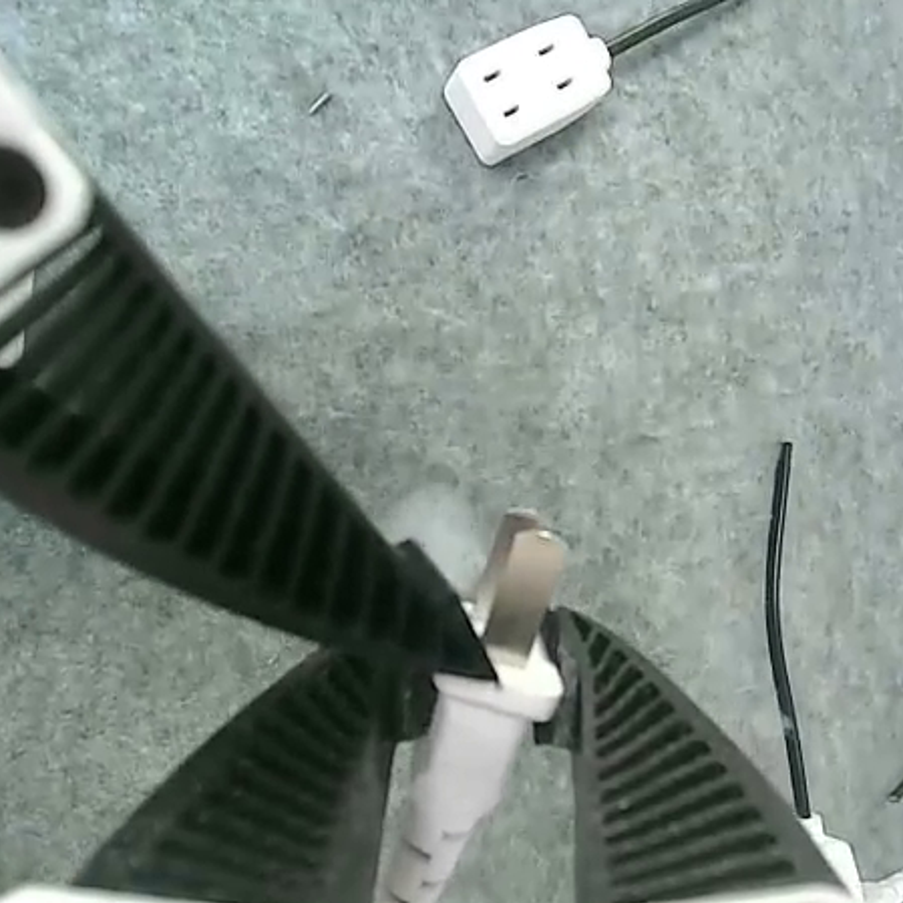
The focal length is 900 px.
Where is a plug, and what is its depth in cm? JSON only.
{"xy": [515, 91], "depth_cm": 30.1}
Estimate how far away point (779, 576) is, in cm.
33.6
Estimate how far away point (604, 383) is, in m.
0.32
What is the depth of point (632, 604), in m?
0.31
